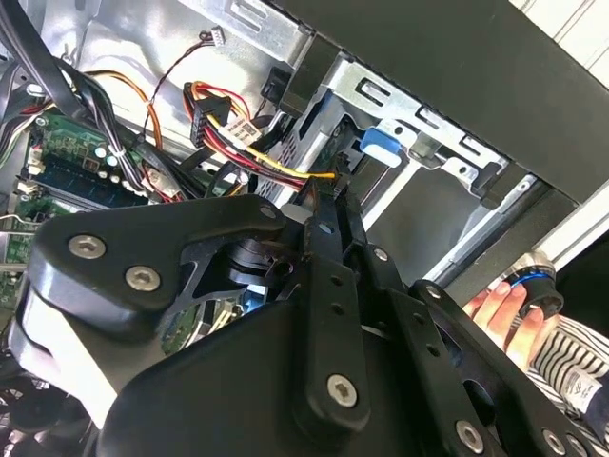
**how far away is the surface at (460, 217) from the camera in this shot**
About 19.8 cm

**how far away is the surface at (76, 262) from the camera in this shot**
About 6.6 cm

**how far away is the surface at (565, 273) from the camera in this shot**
About 68.3 cm

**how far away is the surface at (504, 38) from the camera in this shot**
About 11.5 cm

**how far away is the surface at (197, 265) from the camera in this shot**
About 9.3 cm

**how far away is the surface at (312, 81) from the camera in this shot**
About 12.2 cm

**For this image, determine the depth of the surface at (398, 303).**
About 9.5 cm

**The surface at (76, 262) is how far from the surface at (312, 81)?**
About 8.8 cm

